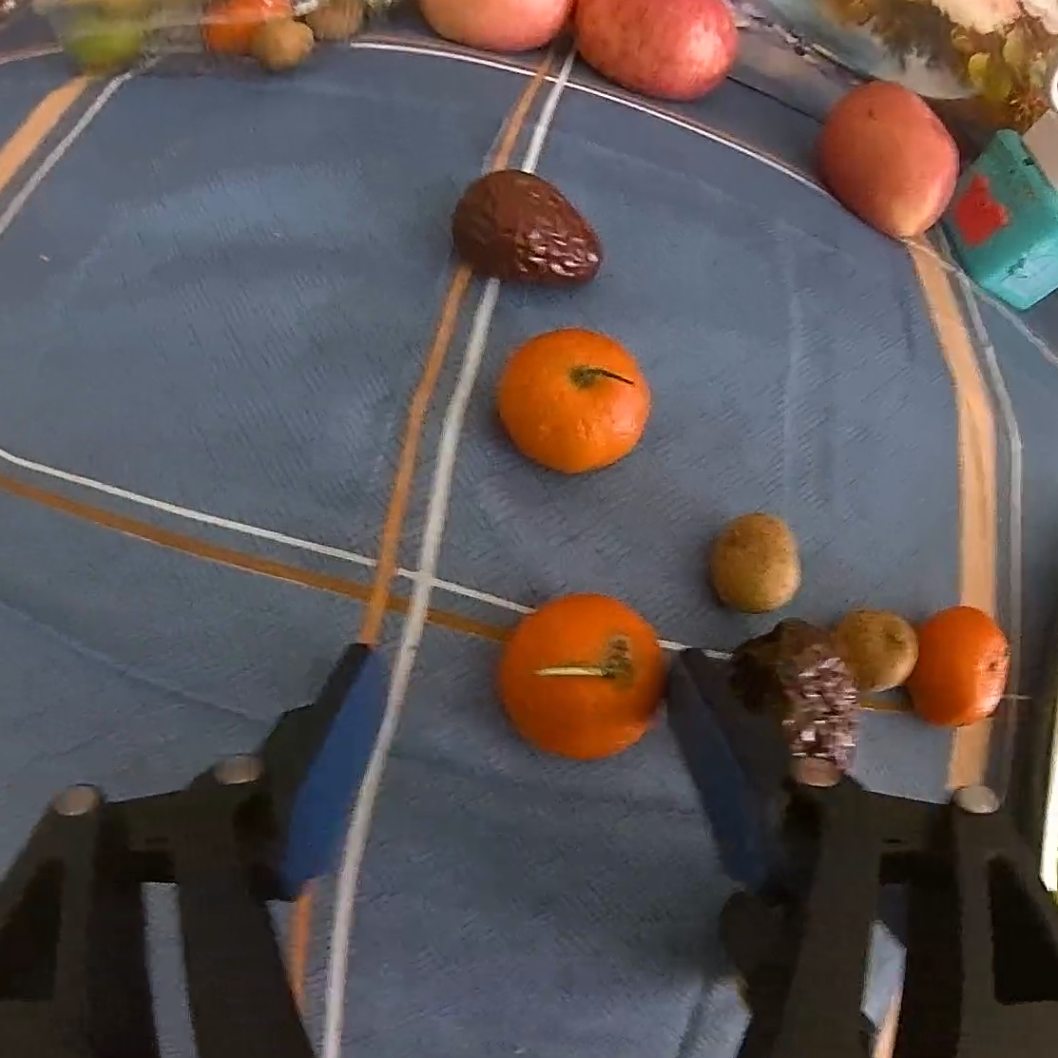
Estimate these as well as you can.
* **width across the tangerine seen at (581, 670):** 3.3 cm.
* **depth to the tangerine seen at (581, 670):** 10.7 cm.
